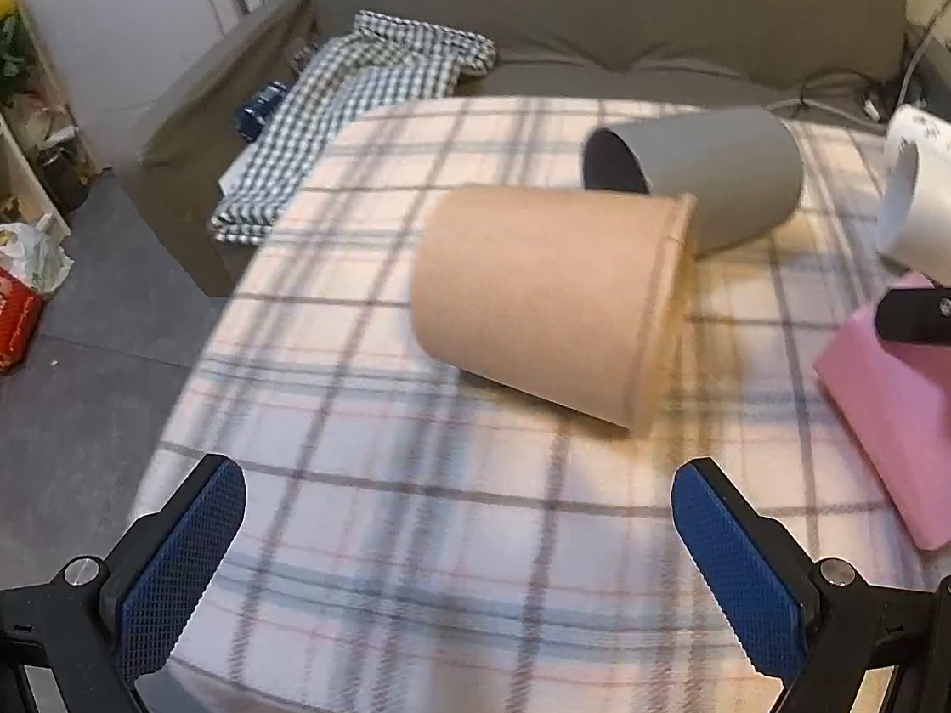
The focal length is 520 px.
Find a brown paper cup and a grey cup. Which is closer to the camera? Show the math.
Brown paper cup: pixel (553, 296), depth: about 15.4 cm
Grey cup: pixel (738, 161), depth: about 20.5 cm
Compare the depths: 15.4 < 20.5
Closer: brown paper cup
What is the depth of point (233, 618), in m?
0.160
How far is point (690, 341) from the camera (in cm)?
21.7
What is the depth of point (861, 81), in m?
0.686
